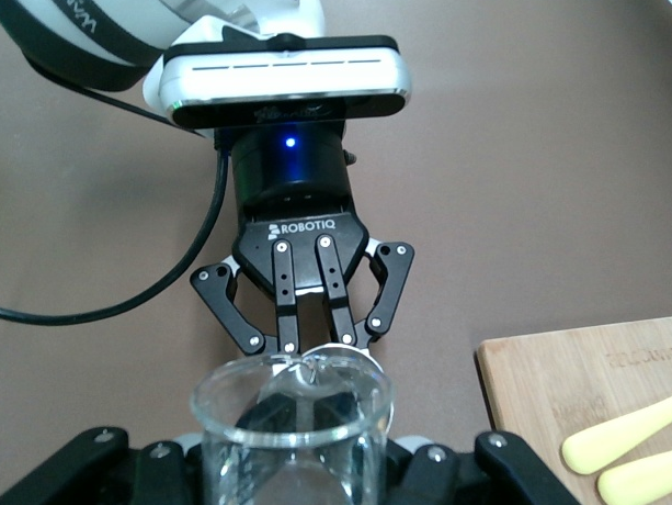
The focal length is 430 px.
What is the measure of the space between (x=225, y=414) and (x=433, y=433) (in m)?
0.204

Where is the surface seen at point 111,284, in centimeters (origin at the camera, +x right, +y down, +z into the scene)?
(-19.3, 2.8, 36.5)

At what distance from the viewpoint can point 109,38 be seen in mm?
220

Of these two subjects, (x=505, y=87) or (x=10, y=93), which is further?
(x=10, y=93)

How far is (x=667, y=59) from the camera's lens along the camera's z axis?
46.3cm

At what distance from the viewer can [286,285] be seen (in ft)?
0.658

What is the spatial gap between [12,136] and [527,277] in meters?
0.542

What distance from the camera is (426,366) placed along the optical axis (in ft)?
1.028

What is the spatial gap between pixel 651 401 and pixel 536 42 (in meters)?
0.406

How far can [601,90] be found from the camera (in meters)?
0.445

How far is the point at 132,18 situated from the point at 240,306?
21.0 cm

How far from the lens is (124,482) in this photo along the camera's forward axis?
0.318ft

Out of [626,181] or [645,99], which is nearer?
[626,181]

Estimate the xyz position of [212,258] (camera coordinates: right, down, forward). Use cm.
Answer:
(-10.8, 0.5, 37.1)

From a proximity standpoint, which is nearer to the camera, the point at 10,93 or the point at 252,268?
the point at 252,268

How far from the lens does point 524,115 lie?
433 mm

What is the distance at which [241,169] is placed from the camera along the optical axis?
21.9 centimetres

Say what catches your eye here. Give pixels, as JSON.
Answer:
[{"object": "beaker", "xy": [293, 431]}]
